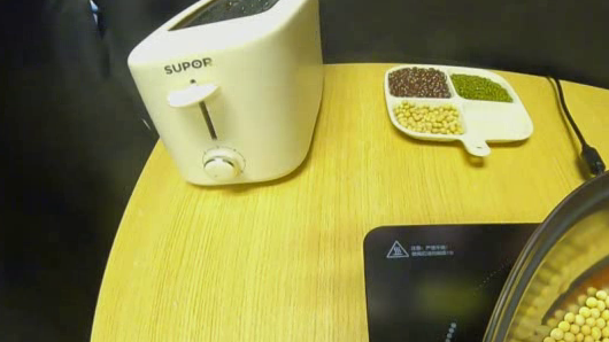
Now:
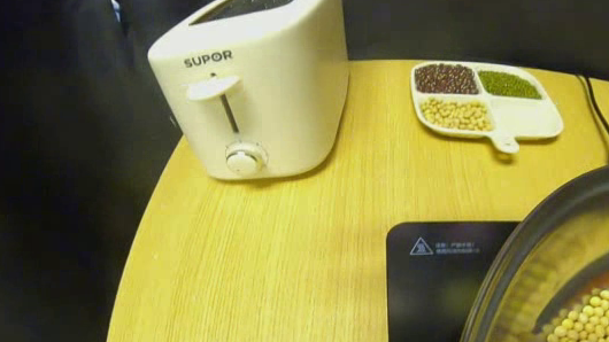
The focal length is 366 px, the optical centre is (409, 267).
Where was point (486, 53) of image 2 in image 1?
[460, 56]
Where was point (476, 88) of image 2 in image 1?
[448, 92]
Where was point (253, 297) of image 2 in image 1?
[233, 301]
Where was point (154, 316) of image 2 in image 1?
[136, 322]
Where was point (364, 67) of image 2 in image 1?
[339, 71]
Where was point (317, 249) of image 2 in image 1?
[295, 253]
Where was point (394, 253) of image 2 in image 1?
[371, 256]
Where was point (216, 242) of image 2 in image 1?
[195, 247]
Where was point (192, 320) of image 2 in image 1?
[174, 325]
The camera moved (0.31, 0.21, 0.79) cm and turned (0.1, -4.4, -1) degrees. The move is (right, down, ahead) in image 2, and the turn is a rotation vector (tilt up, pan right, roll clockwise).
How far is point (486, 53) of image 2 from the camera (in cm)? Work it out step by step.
Match in image 1: (460, 56)
Lens distortion: too large to triangulate
Depth by eye: about 40.3 cm
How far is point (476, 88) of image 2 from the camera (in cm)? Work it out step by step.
Match in image 1: (448, 92)
Lens distortion: too large to triangulate
Depth by eye: about 36.8 cm
